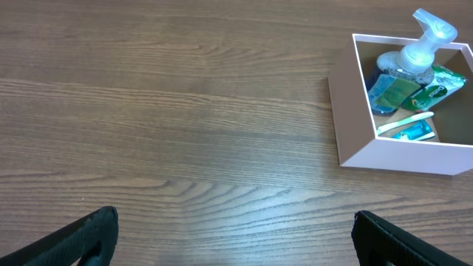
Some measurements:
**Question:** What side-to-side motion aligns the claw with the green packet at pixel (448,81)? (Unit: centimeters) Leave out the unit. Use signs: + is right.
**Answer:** 32.1

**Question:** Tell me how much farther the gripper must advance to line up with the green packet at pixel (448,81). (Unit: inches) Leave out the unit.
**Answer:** 11.4

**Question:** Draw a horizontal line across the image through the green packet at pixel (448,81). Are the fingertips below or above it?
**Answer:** below

